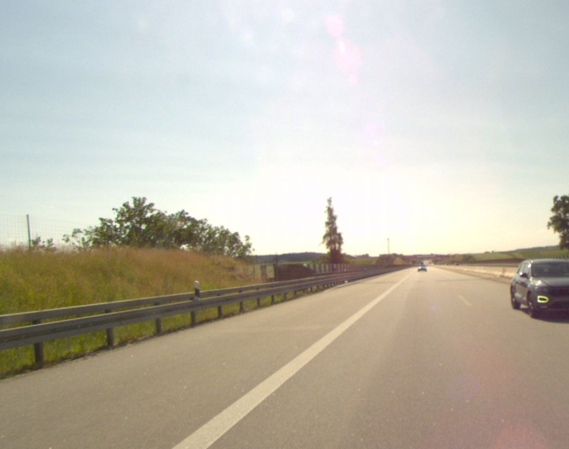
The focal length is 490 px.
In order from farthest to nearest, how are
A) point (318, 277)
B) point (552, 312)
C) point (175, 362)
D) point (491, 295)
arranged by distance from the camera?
point (318, 277)
point (491, 295)
point (552, 312)
point (175, 362)

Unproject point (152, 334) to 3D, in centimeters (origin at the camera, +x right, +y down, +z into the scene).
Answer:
(-339, 308, 1496)

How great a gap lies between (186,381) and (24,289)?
32.7 feet

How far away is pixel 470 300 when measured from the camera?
18.4m

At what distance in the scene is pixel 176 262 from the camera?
87.0ft

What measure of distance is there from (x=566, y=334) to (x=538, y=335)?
2.12 feet

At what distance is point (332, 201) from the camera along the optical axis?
79.3 m

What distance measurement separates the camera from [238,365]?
8.93 metres

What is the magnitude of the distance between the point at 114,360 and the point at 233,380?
11.7ft

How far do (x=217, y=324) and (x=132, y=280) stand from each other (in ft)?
22.6

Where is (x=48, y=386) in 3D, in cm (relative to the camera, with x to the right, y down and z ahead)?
(-333, 247, 844)

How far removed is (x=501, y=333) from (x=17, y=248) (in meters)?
16.1

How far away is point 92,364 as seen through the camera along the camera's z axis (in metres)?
10.3

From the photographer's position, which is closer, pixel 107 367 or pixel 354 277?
pixel 107 367

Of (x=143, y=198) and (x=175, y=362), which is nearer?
(x=175, y=362)

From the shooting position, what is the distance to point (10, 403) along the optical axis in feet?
24.8

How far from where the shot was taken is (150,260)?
978 inches

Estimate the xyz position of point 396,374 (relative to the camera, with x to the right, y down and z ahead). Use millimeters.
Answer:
(1685, 2233, 7086)

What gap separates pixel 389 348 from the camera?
936 centimetres

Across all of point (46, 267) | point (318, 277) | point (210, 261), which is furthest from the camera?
point (318, 277)

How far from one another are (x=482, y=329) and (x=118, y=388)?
24.2 feet

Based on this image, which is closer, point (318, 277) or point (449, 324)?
point (449, 324)

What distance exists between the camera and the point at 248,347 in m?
10.9
